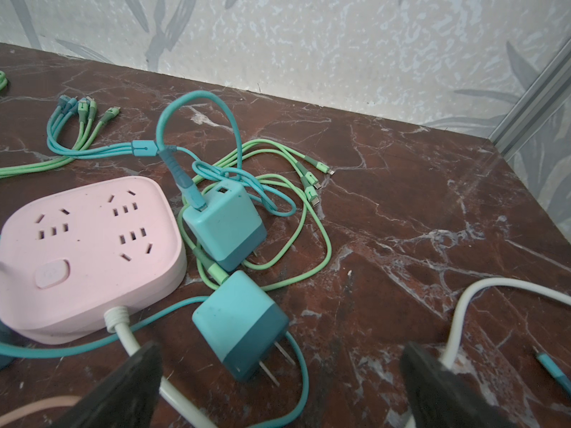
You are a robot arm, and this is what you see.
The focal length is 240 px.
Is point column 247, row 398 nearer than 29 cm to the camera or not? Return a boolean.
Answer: true
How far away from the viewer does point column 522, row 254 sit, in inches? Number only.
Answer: 9.7
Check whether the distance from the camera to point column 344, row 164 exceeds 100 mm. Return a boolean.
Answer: true
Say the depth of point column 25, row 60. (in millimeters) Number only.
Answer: 346
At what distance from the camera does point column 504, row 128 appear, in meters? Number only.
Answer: 0.405
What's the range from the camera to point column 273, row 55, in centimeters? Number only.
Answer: 38.5
